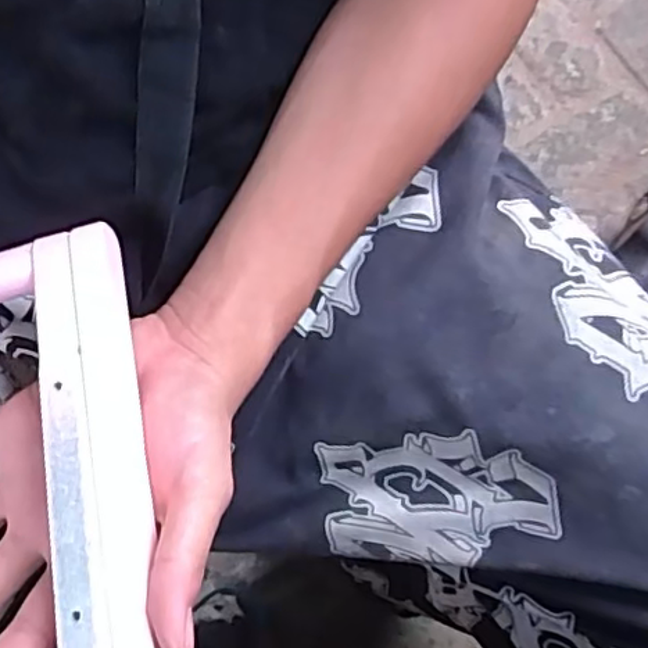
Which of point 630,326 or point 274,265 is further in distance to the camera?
point 630,326

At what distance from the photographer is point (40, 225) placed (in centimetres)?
33.0

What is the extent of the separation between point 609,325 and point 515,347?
1.89 inches

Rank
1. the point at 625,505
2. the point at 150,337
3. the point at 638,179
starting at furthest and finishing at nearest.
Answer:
1. the point at 638,179
2. the point at 625,505
3. the point at 150,337

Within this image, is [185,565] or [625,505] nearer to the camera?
[185,565]

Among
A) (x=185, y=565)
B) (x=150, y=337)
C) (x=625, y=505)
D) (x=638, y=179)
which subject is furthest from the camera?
(x=638, y=179)

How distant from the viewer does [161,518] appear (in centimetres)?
28.1

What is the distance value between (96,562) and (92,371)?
0.238 feet

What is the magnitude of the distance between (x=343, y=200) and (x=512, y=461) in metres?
0.152

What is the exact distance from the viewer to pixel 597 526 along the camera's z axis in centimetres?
38.4

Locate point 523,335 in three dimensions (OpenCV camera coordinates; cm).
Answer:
(8.9, 0.6, 36.9)

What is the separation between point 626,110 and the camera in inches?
39.23

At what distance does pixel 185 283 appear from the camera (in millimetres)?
341

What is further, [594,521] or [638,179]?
[638,179]

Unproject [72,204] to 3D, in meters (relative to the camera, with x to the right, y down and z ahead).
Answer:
(-0.109, -0.051, 0.332)

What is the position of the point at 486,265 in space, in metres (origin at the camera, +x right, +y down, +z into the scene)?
(0.072, -0.025, 0.370)

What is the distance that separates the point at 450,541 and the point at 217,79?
25.1 centimetres

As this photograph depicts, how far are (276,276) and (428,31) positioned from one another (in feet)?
0.384

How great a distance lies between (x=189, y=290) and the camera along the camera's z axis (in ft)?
1.101

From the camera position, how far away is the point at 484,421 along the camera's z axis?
380 millimetres

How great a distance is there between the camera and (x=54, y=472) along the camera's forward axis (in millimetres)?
270

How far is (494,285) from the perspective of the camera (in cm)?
36.7

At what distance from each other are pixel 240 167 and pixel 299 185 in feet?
0.115
